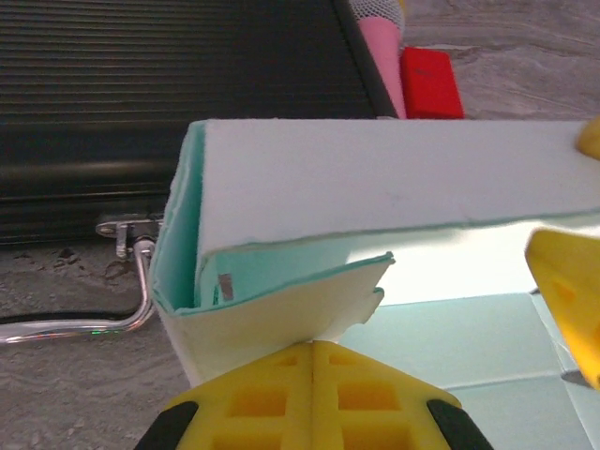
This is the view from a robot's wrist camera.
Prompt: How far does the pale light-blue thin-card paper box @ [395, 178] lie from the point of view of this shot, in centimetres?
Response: 7.2 cm

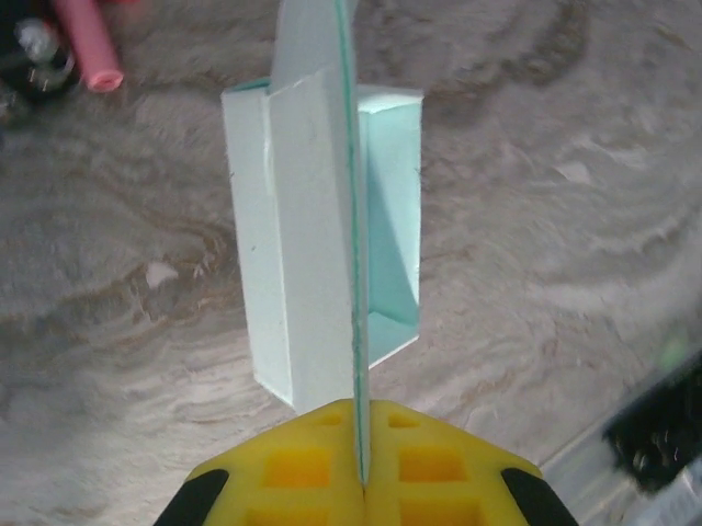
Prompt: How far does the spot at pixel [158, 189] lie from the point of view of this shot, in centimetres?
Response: 31.4 cm

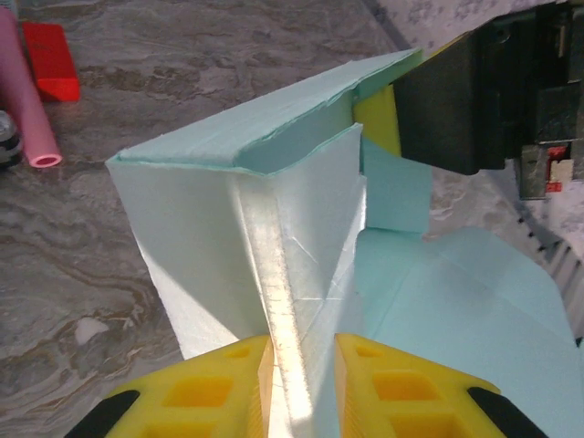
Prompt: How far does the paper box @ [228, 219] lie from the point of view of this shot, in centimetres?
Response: 7.5 cm

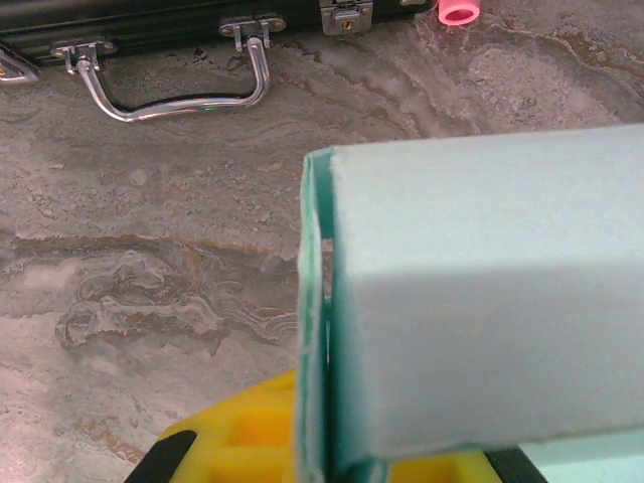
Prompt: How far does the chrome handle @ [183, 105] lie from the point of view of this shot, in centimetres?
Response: 22.9 cm

